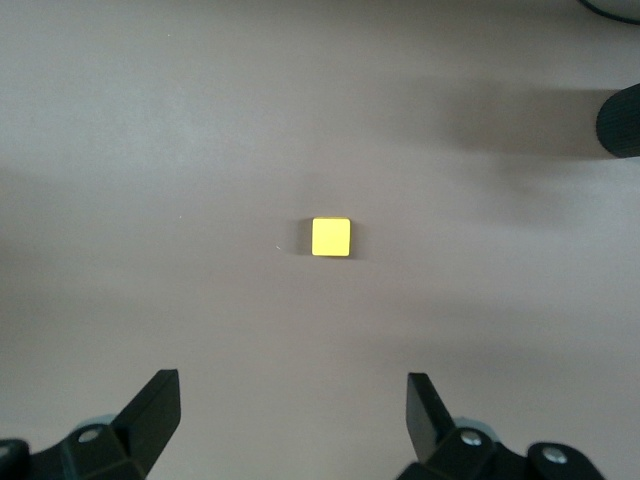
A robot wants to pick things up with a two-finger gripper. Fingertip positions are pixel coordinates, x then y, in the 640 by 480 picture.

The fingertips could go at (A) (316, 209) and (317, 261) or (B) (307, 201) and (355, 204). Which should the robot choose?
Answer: A

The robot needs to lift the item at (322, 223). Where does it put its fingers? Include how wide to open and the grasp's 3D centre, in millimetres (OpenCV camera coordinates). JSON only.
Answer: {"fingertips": [[306, 235], [354, 235]], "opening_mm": 68, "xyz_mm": [11, -9, 547]}

